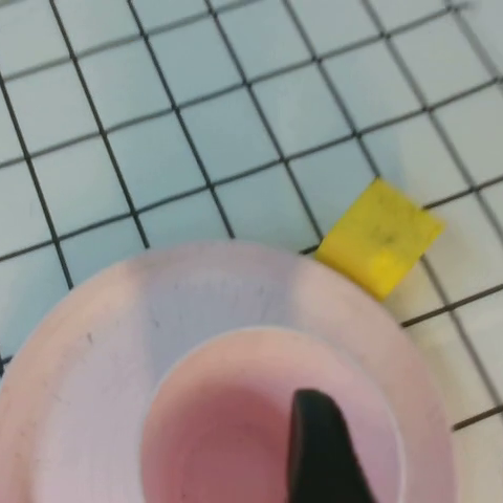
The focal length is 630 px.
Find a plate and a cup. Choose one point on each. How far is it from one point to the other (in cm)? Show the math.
Plate: pixel (68, 366), depth ≈ 27.4 cm
Cup: pixel (225, 431), depth ≈ 26.6 cm
Difference across the image ≈ 7.2 cm
Depth difference = 27.4 − 26.6 = 0.8 cm
Total distance = √(difference across the image² + depth difference²) = √(7.2² + 0.8²) = 7.2 cm
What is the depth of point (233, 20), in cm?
34.9
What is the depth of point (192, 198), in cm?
30.8
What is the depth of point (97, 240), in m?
0.30
